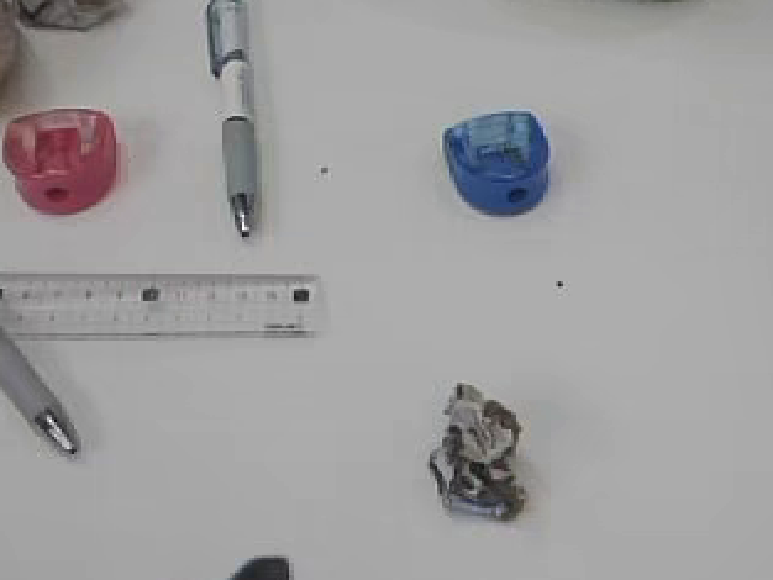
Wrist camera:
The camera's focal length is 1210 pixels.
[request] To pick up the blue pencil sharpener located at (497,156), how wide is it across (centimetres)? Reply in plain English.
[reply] The blue pencil sharpener located at (497,156) has a width of 3.6 cm.
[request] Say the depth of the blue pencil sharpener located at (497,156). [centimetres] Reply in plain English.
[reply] The estimated depth of the blue pencil sharpener located at (497,156) from the camera is 44.2 cm.
